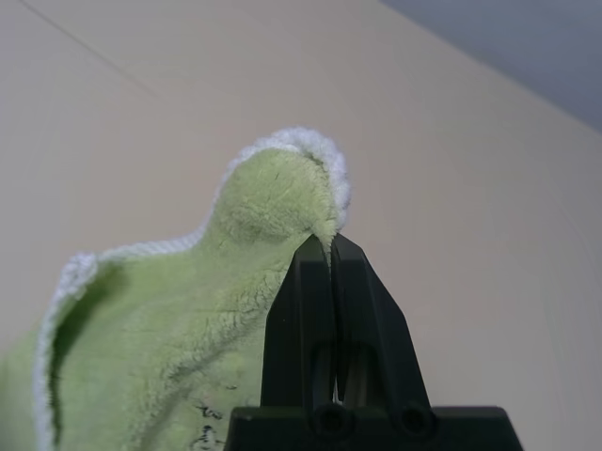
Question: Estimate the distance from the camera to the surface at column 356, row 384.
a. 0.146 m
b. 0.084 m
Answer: b

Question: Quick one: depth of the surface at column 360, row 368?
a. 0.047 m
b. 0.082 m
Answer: b

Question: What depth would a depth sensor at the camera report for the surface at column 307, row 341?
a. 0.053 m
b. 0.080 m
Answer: b

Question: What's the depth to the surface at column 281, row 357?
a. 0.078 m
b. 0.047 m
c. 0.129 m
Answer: a

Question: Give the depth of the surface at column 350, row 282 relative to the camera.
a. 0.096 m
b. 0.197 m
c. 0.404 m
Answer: a

